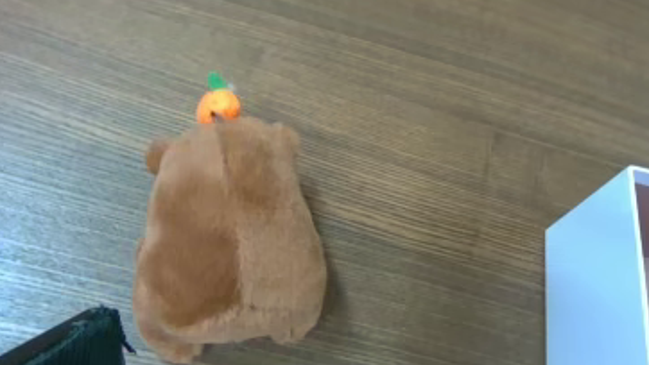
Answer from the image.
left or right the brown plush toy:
left
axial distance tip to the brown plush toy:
0.107 m
